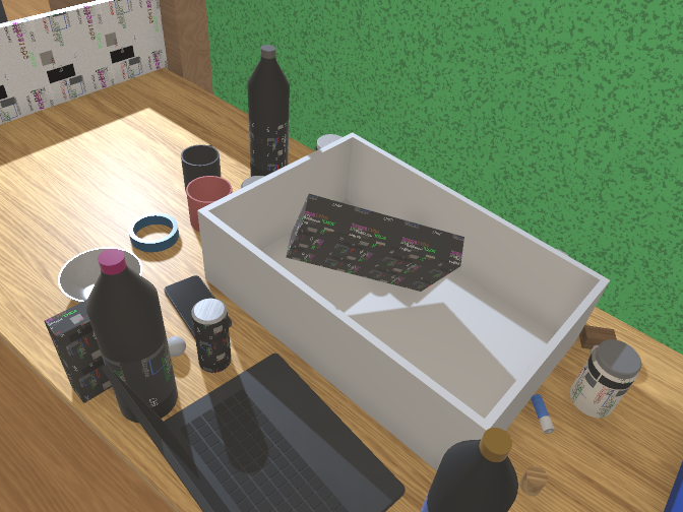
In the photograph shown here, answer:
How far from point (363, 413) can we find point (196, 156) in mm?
703

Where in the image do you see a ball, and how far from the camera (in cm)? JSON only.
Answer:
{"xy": [176, 345], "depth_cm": 97.7}

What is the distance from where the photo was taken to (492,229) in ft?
3.55

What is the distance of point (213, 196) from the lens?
4.157 ft

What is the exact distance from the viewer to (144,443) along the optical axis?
2.893 ft

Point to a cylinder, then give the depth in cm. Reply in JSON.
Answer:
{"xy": [534, 481], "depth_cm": 84.1}

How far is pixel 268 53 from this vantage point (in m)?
1.17

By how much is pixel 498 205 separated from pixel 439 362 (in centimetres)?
55.0

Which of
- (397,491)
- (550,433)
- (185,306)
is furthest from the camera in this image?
(185,306)

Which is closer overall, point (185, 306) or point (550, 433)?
point (550, 433)

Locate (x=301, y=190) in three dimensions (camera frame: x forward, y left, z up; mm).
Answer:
(1192, 81, 134)

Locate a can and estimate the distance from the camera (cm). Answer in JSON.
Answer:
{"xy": [211, 334], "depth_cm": 90.6}

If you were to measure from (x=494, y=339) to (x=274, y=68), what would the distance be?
69.8 centimetres

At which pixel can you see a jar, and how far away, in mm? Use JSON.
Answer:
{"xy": [605, 378], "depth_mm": 898}

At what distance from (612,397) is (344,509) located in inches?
18.33

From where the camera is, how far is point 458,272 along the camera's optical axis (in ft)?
3.92

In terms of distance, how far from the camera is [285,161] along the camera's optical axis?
1.34 metres

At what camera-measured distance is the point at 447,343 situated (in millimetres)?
1057

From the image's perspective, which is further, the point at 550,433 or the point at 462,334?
the point at 462,334

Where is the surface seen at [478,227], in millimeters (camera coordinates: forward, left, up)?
(1104, -264, 56)

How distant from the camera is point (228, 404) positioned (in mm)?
924
